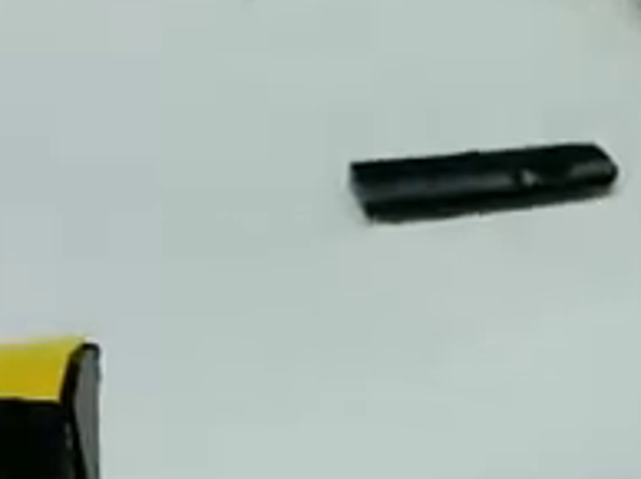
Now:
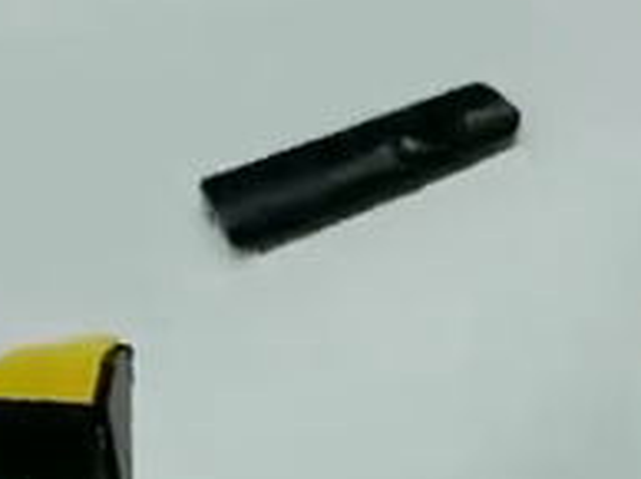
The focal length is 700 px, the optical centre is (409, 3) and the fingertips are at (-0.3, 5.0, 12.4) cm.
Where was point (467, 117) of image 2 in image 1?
[574, 166]
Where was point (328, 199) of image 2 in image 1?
[453, 199]
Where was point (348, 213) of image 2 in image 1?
[468, 212]
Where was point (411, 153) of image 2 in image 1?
[527, 182]
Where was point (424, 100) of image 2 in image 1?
[542, 147]
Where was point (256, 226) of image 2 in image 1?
[391, 204]
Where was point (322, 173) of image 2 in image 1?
[450, 178]
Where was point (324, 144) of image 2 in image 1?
[454, 160]
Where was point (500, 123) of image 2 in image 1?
[600, 175]
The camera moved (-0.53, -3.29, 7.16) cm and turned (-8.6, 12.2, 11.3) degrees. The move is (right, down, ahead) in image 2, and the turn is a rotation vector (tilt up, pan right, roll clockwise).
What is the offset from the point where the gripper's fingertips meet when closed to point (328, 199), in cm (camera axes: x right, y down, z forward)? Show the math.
Same point in image 1: (453, 199)
Lens distortion: small
Without the rotation = (453, 199) rotated by (8.6, -12.2, -11.3) degrees = (331, 93)
Disparity in y = 93 - 199 = -106 px
Pixels from centre = 93 - 3 = 90 px
Depth = (focal length * move down - pixels from centre * move ahead) / disparity = (700 * (-3.29) - 90 * 7.16) / (-106) = (-2303 - 644.4) / (-106) = -2947.4 / (-106) = 27.8 cm
Right of the camera ≈ -3.3 cm
Down from the camera ≈ 8.0 cm
From the fingertips = (right, down, depth) - fingertips = (-3.3, 8.0, 27.8) - (-0.3, 5.0, 12.4) = (-3.0, 3.0, 15.4) cm
Between the fingers? no
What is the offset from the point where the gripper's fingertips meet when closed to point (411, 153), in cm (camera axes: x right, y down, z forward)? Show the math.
Same point in image 1: (527, 182)
Lens distortion: small
Without the rotation = (527, 182) rotated by (8.6, -12.2, -11.3) degrees = (398, 61)
Disparity in y = 61 - 153 = -92 px
Pixels from centre = 61 - 3 = 58 px
Depth = (focal length * move down - pixels from centre * move ahead) / disparity = (700 * (-3.29) - 58 * 7.16) / (-92) = (-2303 - 415.28) / (-92) = -2718.28 / (-92) = 29.5 cm
Right of the camera = (x - centre x) * depth / focal length = (411 - 409) * 29.5 / 700 = 0.1 cm
Down from the camera = (y - centre y) * depth / focal length = (153 - 3) * 29.5 / 700 = 6.3 cm
From the fingertips = (right, down, depth) - fingertips = (0.1, 6.3, 29.5) - (-0.3, 5.0, 12.4) = (0.4, 1.3, 17.1) cm
Between the fingers? no
